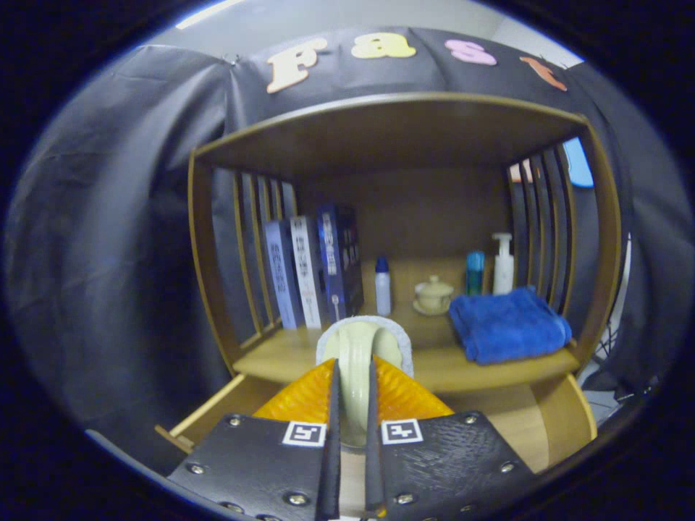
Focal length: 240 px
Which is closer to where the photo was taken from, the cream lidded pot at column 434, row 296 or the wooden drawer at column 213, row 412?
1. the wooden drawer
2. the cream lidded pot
1
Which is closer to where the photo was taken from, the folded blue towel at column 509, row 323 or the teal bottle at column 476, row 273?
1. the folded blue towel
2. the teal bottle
1
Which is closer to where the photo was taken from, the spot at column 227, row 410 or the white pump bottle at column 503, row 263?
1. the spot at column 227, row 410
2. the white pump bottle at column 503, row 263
1
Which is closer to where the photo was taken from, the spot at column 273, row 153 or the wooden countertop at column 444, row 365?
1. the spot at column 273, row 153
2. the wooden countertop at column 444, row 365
2
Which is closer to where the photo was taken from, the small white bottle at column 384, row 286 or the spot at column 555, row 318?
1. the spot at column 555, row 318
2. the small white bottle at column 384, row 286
1
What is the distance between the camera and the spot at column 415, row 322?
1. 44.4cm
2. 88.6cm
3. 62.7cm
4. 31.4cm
1
